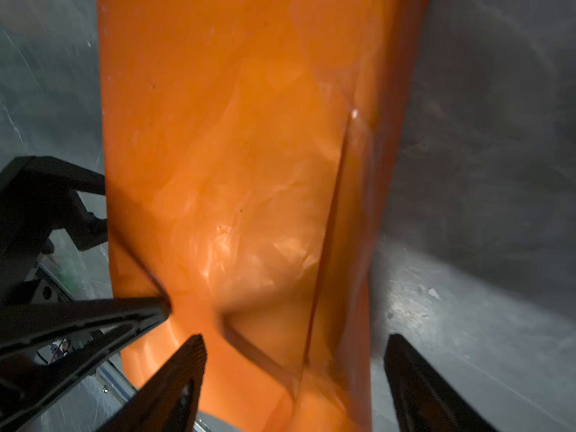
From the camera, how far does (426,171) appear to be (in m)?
0.124

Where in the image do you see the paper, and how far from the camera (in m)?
[231,187], 0.087 m

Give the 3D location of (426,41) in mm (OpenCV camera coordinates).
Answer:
(68, -80, 114)

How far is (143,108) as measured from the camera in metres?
0.097

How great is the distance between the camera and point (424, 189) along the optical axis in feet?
0.412

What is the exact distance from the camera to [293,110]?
69mm

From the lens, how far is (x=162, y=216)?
0.347 ft

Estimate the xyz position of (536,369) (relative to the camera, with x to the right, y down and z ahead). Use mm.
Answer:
(122, 71, 116)

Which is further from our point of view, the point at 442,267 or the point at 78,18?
the point at 78,18

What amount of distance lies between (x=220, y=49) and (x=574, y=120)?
142 millimetres

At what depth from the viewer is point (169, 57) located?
8.6 centimetres

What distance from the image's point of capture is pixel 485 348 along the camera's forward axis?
0.410 ft

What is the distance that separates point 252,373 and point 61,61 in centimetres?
36.8

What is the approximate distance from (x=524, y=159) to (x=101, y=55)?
0.625 ft

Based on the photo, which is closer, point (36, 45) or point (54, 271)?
point (36, 45)

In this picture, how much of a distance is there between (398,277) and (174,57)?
0.146 meters

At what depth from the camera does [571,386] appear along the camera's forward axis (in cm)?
11.1

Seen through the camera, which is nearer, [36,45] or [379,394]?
[379,394]
